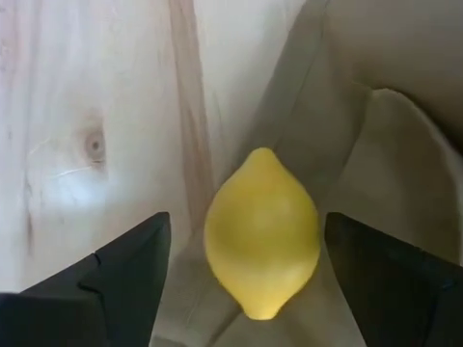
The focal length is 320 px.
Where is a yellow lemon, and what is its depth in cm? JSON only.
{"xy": [262, 231], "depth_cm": 10.6}
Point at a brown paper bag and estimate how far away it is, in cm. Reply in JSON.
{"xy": [402, 145], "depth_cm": 11.4}
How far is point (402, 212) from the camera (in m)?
0.116
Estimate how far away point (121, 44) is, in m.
0.135
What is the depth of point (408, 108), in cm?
11.1
